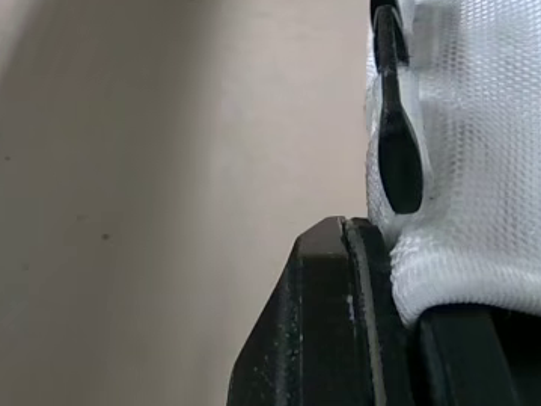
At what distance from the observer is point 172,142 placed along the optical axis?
0.523 feet

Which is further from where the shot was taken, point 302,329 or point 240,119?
point 240,119

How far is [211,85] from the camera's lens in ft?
0.55

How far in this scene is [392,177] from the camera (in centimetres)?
7.5

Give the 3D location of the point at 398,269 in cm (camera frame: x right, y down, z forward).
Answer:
(1.5, 0.7, 6.6)

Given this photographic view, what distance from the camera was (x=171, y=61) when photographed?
0.18 meters

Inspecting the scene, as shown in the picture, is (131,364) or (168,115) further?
(168,115)

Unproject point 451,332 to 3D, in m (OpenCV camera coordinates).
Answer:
(0.019, 0.013, 0.060)

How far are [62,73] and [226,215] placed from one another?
0.308ft

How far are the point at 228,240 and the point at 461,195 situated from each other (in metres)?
0.07

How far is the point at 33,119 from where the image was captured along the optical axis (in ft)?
0.61

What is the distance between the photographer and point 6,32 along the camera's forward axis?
0.23 meters

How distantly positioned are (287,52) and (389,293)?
114 millimetres

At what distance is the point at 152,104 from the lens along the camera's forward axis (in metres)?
0.17

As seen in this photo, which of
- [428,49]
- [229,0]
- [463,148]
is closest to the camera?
[463,148]

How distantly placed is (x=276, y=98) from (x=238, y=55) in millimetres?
25

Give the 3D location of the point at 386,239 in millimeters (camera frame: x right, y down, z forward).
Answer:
(14, 4, 72)

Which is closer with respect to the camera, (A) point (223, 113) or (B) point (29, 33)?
(A) point (223, 113)

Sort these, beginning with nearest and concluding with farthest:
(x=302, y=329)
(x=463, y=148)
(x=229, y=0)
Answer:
(x=302, y=329), (x=463, y=148), (x=229, y=0)

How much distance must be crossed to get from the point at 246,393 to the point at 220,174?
89 mm

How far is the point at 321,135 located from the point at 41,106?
98 millimetres

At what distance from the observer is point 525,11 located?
10.3cm

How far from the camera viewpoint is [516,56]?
0.10 m
